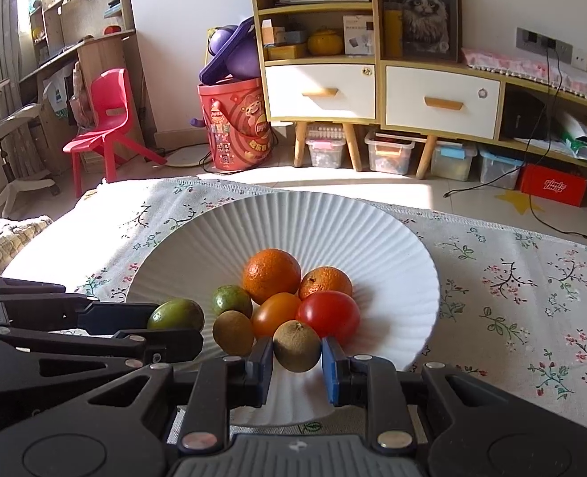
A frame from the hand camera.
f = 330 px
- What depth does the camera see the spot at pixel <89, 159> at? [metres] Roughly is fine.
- 1.41 m
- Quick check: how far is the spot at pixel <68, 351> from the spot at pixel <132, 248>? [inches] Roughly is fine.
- 10 in
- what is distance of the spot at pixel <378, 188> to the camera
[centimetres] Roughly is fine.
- 106 cm
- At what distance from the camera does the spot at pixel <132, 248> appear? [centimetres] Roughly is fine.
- 32 cm
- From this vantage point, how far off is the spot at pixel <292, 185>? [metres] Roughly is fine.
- 1.12 m
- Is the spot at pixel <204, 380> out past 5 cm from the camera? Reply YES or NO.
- YES
